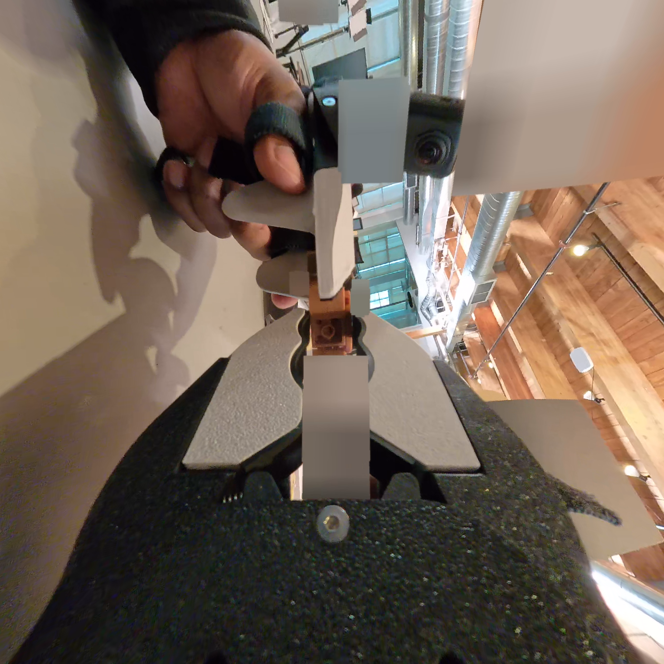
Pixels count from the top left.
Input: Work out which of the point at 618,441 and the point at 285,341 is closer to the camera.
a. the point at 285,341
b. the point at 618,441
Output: a
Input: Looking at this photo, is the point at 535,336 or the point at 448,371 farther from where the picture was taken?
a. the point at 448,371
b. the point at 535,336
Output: b
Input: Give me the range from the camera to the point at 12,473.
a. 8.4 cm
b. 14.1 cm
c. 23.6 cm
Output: a
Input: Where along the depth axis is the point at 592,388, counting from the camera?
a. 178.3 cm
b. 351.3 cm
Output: b
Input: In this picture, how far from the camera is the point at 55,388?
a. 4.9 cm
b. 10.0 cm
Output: b
